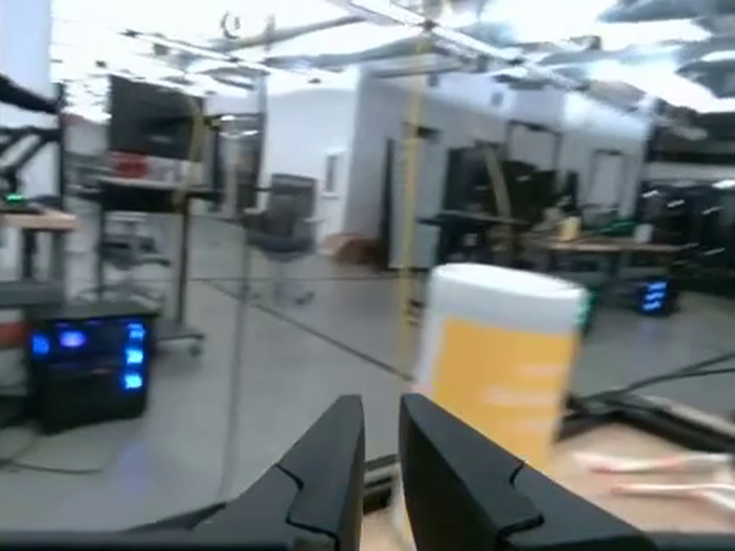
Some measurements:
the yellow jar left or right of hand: right
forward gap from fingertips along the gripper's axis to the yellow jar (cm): 24.1
